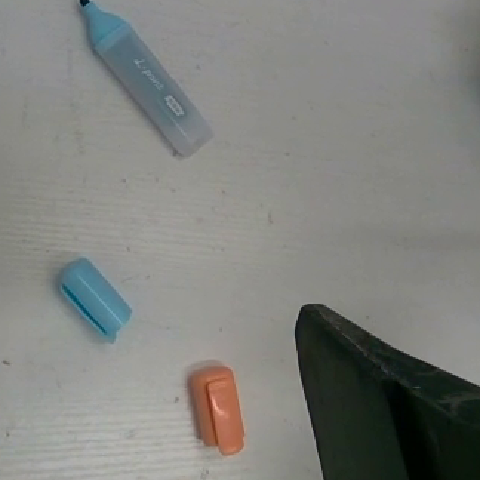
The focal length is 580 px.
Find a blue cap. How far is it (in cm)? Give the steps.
Pixel: (83, 285)
Edges: (65, 267), (122, 326)
Size in pixels = √((122 - 65)² + (326 - 267)²) = 82 px
True size ≈ 4.1 cm
Depth = focal length · true size / size in pixels = 580 · 4.1 / 82 = 29.0 cm
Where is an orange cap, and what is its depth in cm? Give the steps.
Pixel: (212, 384)
Edges: (209, 368), (226, 453)
Size in pixels = √((226 - 209)² + (453 - 368)²) = 87 px
True size ≈ 4.6 cm
Depth = focal length · true size / size in pixels = 580 · 4.6 / 87 = 30.7 cm
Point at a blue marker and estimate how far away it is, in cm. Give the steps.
Pixel: (116, 43)
Edges: (124, 85), (156, 59)
Size in pixels = √((156 - 124)² + (85 - 59)²) = 41 px
True size ≈ 2.3 cm
Depth = focal length · true size / size in pixels = 580 · 2.3 / 41 = 32.5 cm
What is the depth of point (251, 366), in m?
0.34
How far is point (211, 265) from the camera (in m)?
0.33
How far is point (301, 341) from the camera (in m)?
0.15
